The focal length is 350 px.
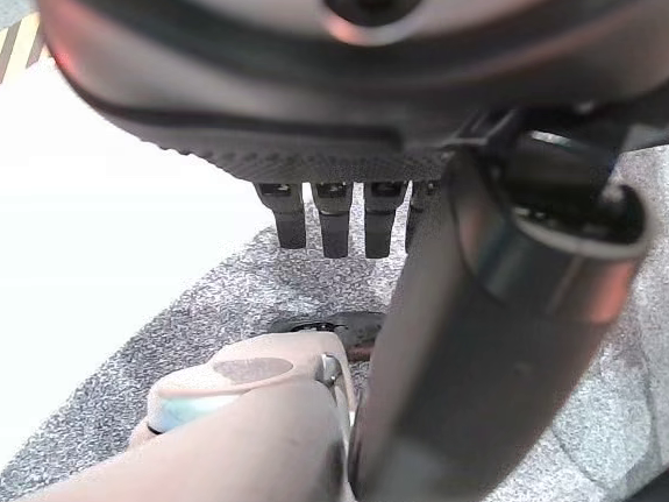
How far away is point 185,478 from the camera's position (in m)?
0.083

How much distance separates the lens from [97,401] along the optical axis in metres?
0.468

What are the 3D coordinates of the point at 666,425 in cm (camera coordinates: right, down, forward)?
(52.0, 27.3, 51.6)

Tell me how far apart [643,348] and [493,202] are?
0.690m

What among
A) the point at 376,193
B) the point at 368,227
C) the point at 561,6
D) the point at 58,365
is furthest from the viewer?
the point at 58,365

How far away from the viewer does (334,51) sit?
0.048m

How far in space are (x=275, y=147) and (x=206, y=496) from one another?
0.077 m

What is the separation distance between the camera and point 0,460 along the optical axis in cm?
44.8

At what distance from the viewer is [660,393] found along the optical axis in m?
0.524

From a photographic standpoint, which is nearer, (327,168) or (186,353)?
(327,168)

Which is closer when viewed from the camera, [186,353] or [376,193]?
[376,193]

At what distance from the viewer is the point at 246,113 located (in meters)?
0.057

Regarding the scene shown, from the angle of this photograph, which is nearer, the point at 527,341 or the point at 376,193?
the point at 527,341

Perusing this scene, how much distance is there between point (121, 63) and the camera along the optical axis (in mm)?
51

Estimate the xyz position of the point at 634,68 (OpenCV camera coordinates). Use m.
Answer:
(0.041, -0.025, 0.048)

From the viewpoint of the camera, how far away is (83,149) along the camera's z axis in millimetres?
531

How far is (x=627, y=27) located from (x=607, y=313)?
0.040 meters

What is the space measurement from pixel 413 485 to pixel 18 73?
739 mm

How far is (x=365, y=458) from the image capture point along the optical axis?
8.5cm

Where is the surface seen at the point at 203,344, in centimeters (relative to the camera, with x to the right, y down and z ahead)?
(-18.0, 12.9, 48.9)

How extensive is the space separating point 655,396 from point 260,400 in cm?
66.8

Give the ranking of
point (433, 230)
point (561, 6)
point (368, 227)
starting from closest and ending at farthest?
1. point (561, 6)
2. point (433, 230)
3. point (368, 227)
